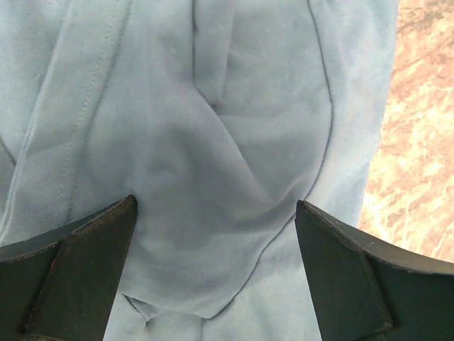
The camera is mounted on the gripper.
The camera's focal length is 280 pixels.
What forward advance puts the fingertips level with the cloth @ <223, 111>, in centimeters?
=> Roughly 4.3 cm.
The gripper needs to line up with the cloth; what side-to-side move does that take, in centimeters?
=> Right by 0.4 cm.
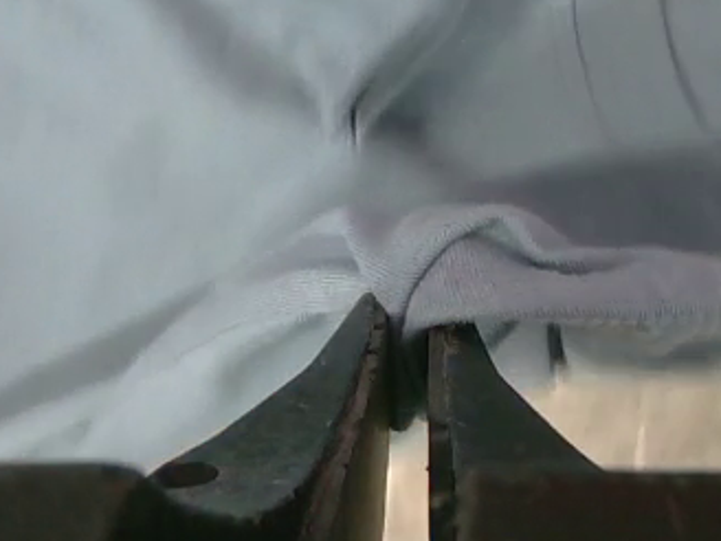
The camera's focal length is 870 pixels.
What forward advance puts the fingertips level with the cloth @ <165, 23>, in centimeters?
=> Roughly 11.7 cm.
The gripper needs to line up with the cloth; what side-to-side move does that take, in centimeters?
=> Left by 7.5 cm.
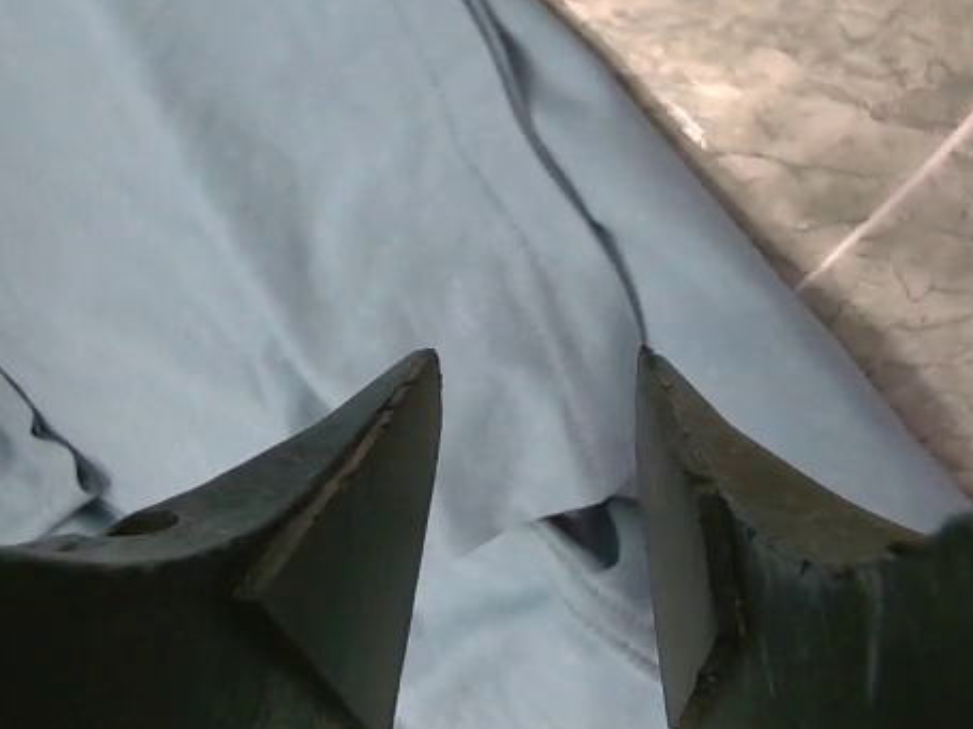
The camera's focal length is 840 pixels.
What forward advance puts the fingertips level with the cloth @ <227, 133>, in centimeters?
=> Roughly 11.0 cm.
The gripper needs to line up with the cloth @ <227, 133>; what side-to-side move does that take, in centimeters?
=> Left by 9.7 cm.
